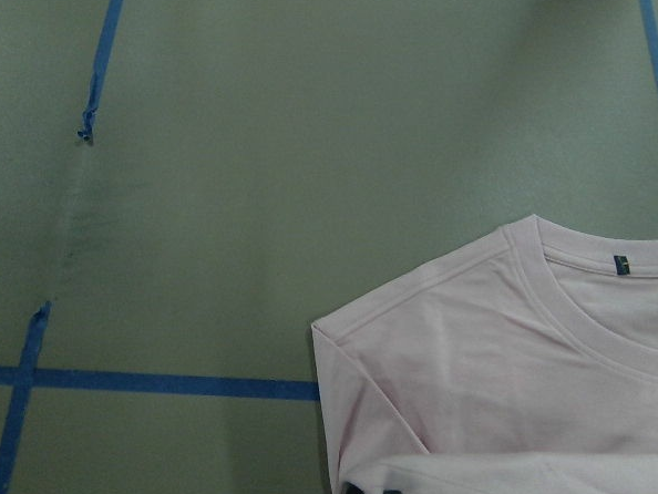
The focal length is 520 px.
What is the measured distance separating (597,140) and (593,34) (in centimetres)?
9.0

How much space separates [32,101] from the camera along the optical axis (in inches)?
13.73

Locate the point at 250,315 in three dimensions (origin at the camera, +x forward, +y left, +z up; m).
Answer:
(0.302, 0.046, -0.040)

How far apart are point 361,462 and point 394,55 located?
0.268 m

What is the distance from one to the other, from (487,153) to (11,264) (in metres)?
0.306

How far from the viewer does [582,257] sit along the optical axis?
0.317 m

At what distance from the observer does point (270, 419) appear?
28.4 centimetres

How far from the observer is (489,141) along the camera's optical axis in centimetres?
34.4

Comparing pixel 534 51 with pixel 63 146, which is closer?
pixel 63 146

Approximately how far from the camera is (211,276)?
1.018 feet

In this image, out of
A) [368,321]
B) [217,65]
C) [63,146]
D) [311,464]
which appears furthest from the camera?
[217,65]

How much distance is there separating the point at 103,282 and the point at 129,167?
0.077m

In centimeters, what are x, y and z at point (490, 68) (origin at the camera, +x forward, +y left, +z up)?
(36.3, -11.5, 12.7)

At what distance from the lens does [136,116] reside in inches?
13.61

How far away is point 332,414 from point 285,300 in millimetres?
70

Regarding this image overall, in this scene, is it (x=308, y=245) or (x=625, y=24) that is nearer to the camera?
(x=308, y=245)

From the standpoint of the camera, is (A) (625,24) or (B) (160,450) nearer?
(B) (160,450)

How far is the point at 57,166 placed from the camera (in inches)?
13.11

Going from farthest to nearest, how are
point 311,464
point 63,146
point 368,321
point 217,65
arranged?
point 217,65
point 63,146
point 368,321
point 311,464

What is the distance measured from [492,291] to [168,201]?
8.16 inches

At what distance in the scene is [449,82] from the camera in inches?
14.10

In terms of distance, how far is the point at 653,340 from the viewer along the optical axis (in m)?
0.301

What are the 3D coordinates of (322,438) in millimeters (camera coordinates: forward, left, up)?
(281, 3, -104)
